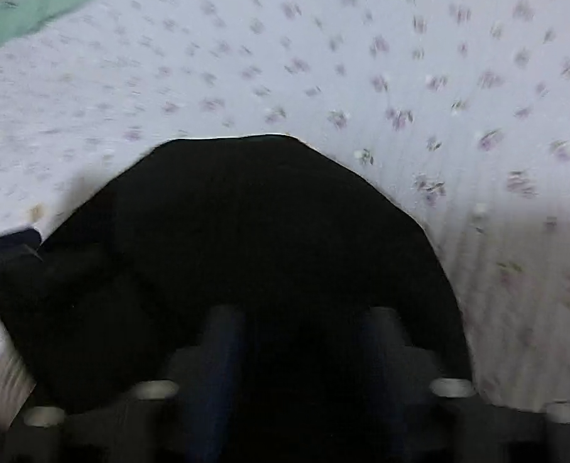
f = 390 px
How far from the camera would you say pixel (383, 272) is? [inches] It's 7.2 inches away.
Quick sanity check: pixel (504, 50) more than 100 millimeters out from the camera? Yes.
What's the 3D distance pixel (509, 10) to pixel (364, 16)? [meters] Close to 0.113 meters.
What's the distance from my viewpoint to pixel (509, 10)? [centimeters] Pixel (509, 10) sits about 21.2 centimeters away.
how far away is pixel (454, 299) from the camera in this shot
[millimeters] It's 168 millimeters away.
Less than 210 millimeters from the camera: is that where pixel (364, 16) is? No.
